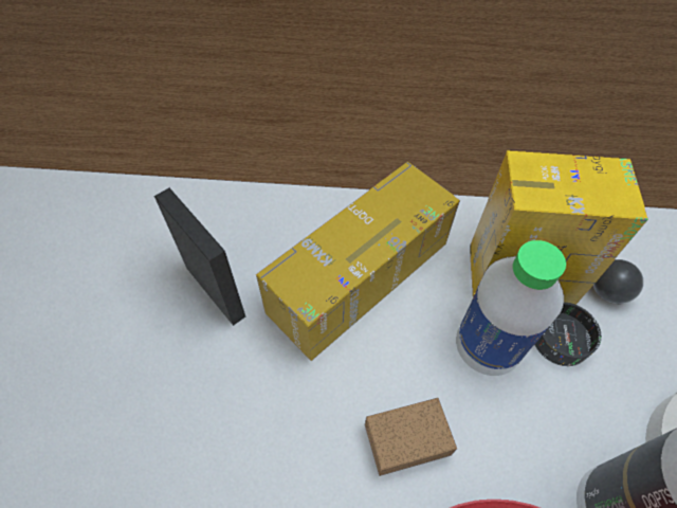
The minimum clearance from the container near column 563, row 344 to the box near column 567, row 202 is 0.008 metres.
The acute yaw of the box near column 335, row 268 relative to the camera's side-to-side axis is 43°.
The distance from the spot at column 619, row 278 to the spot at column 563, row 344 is 0.073 metres.
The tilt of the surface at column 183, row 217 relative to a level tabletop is 0°.
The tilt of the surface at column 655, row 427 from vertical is 0°.
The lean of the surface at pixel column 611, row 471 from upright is 0°.
